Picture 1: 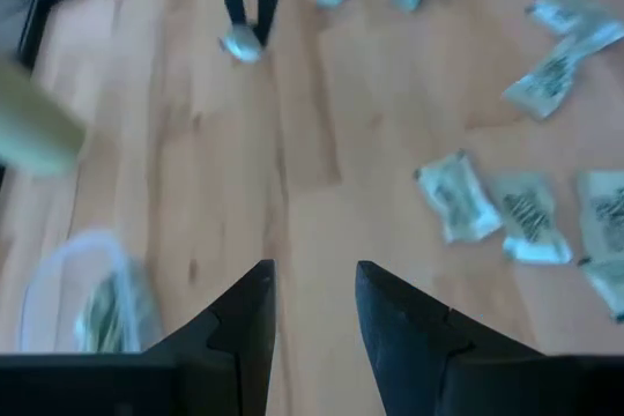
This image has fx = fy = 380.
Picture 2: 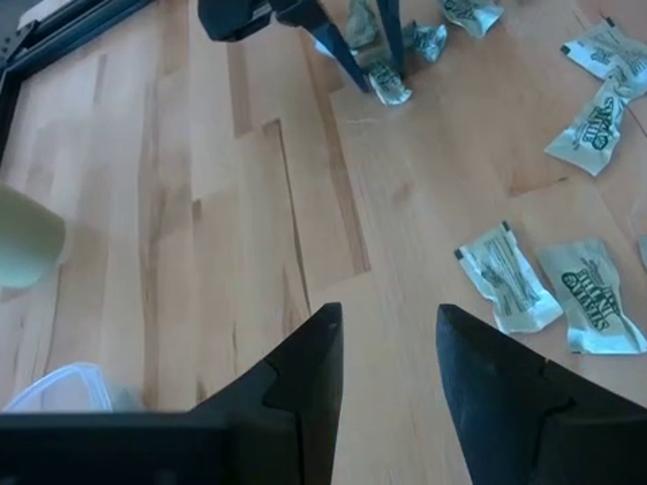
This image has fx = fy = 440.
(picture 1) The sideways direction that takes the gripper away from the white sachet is left.
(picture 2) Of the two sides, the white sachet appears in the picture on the right.
